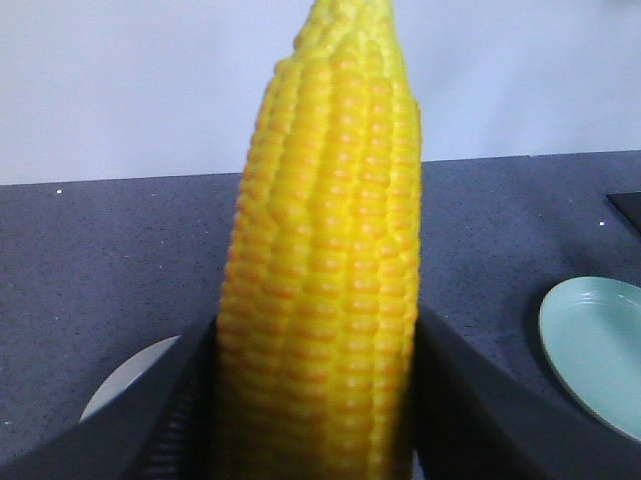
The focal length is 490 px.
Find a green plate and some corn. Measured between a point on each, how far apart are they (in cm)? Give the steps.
Green plate: pixel (591, 314), depth ≈ 56.0 cm
Corn: pixel (316, 319), depth ≈ 9.1 cm
Difference in the image plane ≈ 32.3 cm
Depth difference = 56.0 - 9.1 = 46.9 cm
Distance = √(difference in the image plane² + depth difference²) = √(32.3² + 46.9²) = 56.9 cm
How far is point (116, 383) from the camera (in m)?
0.427
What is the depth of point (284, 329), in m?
0.091
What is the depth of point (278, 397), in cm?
8.0
